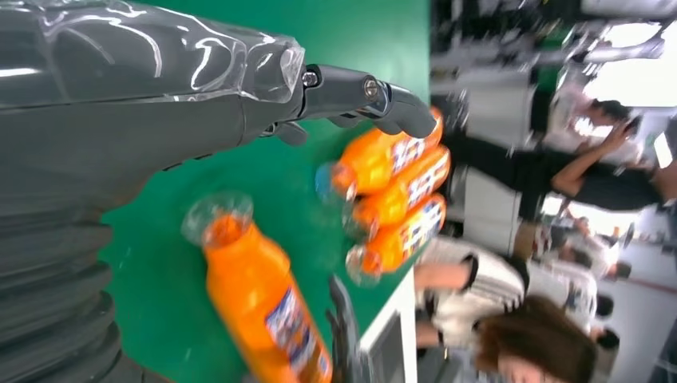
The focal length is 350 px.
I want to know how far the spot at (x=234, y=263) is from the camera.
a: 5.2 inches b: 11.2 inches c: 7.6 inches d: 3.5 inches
b
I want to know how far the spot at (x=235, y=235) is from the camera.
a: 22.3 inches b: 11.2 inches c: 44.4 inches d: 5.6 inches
b
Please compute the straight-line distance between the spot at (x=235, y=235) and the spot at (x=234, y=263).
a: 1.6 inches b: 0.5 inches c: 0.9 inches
c
